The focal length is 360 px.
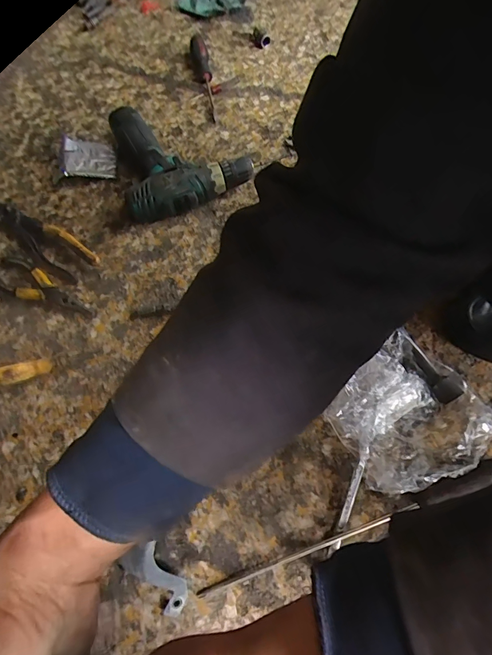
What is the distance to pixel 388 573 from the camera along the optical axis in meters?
0.142

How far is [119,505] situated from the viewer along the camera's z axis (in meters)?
0.174

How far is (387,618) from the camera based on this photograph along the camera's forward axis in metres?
0.128

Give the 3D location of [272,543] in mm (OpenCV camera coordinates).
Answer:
(28, 232, 389)

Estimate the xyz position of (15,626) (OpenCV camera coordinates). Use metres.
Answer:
(-0.094, 0.123, 0.149)

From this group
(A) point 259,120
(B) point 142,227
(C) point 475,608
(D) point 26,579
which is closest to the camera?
(C) point 475,608

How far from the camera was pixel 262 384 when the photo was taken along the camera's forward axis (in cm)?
17.7

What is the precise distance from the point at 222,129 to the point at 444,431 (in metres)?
0.575

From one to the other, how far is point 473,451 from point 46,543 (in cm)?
41.7

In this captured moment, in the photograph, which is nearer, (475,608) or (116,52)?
(475,608)

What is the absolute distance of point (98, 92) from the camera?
678mm

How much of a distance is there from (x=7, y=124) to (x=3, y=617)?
2.434 ft

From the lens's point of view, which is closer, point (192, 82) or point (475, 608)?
point (475, 608)

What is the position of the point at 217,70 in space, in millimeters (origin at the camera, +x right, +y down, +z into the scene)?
(-55, -503, 711)

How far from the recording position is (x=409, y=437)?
42.0 cm

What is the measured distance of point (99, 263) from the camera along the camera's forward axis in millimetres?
514

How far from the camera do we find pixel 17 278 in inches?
20.11

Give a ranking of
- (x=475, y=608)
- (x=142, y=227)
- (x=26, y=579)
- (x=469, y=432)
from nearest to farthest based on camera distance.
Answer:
(x=475, y=608)
(x=26, y=579)
(x=469, y=432)
(x=142, y=227)

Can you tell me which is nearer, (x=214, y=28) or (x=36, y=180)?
(x=36, y=180)

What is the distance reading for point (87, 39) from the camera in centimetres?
72.8

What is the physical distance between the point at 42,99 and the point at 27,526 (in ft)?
2.440

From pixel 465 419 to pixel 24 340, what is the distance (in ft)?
1.835

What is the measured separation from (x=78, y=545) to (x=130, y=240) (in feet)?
1.465
